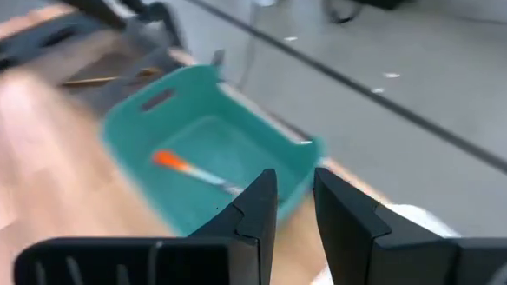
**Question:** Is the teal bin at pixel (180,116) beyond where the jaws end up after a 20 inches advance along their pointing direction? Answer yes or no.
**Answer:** no

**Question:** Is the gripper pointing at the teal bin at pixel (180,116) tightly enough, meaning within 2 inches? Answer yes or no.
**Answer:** no

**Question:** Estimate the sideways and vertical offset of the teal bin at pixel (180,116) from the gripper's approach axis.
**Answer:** left: 4.9 inches / down: 2.1 inches

